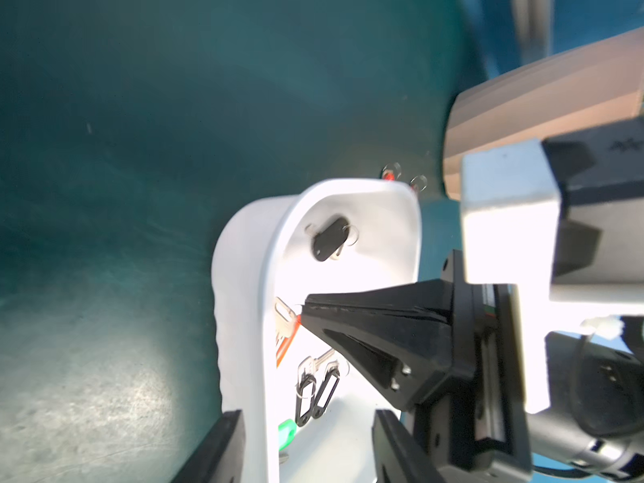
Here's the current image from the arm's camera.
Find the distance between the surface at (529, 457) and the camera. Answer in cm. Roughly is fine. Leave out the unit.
10
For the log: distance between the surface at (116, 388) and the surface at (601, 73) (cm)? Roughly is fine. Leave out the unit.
47
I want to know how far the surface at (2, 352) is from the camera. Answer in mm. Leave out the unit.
92
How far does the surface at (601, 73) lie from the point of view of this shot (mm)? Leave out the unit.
288
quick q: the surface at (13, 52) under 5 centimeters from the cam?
Nope
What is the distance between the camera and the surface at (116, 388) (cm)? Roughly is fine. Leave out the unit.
12
